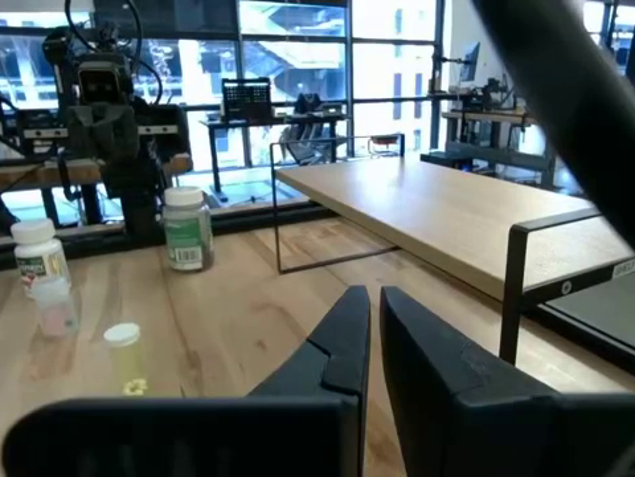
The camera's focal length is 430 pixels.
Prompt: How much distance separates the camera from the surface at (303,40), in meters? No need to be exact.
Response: 4.23

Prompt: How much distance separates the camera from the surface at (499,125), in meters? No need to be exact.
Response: 3.43

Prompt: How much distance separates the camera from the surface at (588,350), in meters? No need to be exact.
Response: 0.40

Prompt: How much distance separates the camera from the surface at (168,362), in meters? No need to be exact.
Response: 0.41

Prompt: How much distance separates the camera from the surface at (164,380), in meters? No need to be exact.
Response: 0.38

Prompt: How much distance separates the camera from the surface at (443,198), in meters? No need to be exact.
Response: 0.40

